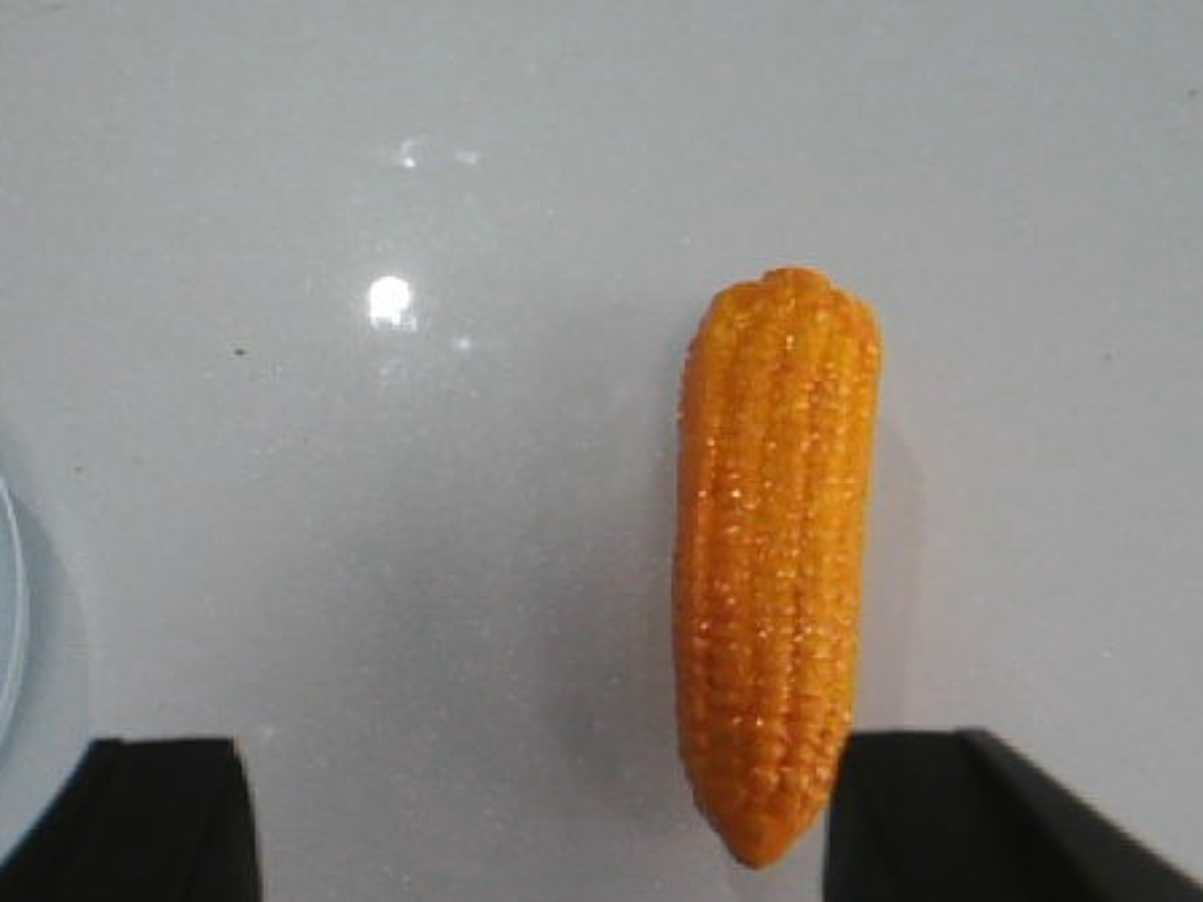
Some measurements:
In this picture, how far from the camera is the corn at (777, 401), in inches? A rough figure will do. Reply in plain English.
In camera coordinates, the corn at (777, 401) has a depth of 12 inches.
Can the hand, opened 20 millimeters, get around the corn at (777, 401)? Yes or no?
no
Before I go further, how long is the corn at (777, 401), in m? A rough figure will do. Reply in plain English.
Judging from the image, the corn at (777, 401) is about 0.14 meters long.
